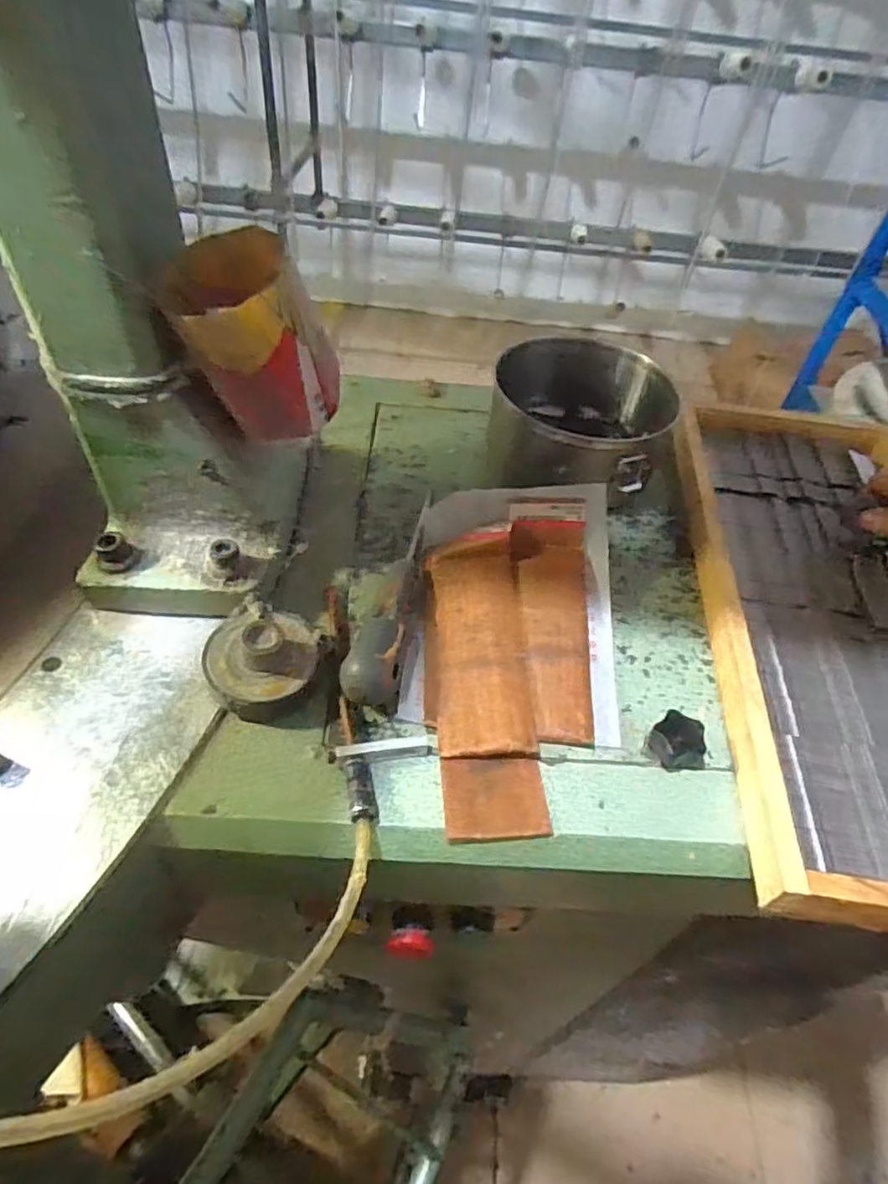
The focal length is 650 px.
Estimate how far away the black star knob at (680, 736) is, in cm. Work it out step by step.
Edges: (676, 709), (676, 771)
Real span ≈ 3.5 cm
Apparent span = 771 - 709 = 62 px
Depth = focal length * real span / apparent span = 650 * 3.5 / 62 = 36.7 cm
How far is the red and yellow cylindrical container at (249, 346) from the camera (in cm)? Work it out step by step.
Edges: (202, 237), (309, 438)
Real span ≈ 13.0 cm
Apparent span = sqrt((309 - 202)^2 + (438 - 237)^2) = 228 px
Depth = focal length * real span / apparent span = 650 * 13.0 / 228 = 37.1 cm
